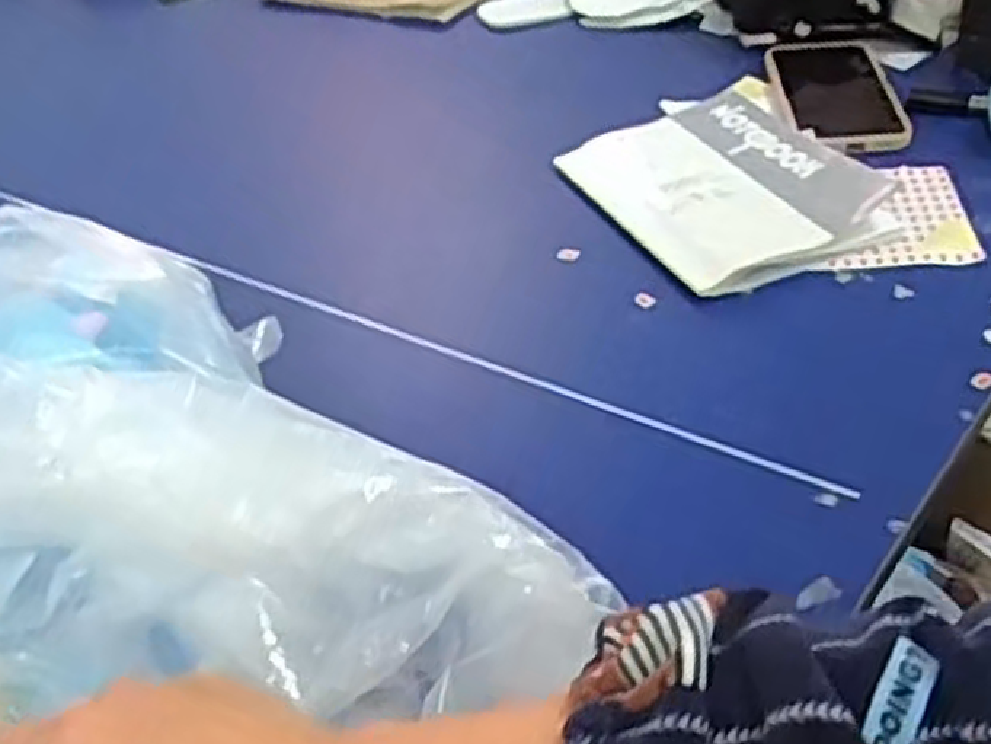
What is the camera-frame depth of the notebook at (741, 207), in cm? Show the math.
Edge pixels: (554, 161), (888, 189)
True span across the line of sight ≈ 21.2 cm
Span in the image = √((888 - 554)² + (189 - 161)²) = 335 px
Focal length ≈ 1140 px
Distance = focal length × true span / span in the image = 1140 × 21.2 / 335 = 72.1 cm
